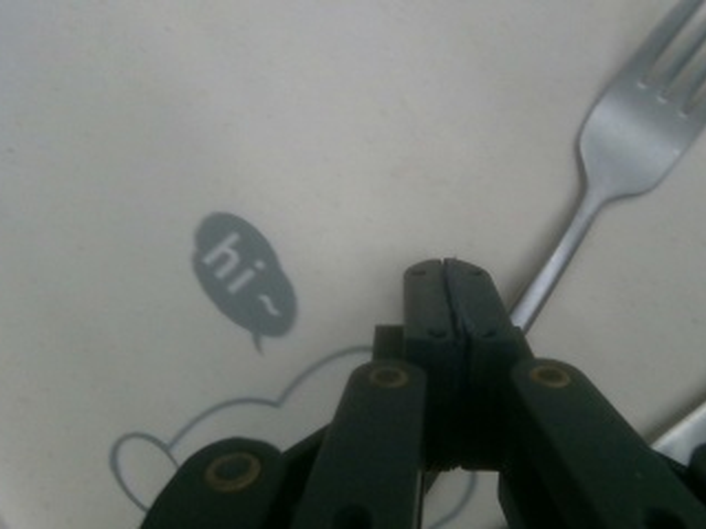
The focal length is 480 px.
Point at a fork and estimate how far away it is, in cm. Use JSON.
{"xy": [676, 82], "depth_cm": 11.7}
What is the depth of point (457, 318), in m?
0.079
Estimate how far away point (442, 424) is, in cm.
7.6
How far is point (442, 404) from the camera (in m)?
0.075
